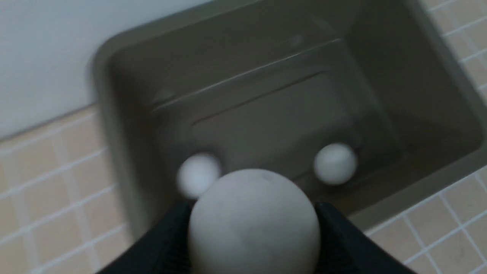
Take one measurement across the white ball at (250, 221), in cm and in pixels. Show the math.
Physical size ≈ 3.6 cm
Endpoints: (189, 221), (318, 221)
Size in pixels = 318 - 189 = 129 px
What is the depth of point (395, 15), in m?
0.349
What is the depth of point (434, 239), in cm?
34.4
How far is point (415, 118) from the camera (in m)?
0.356
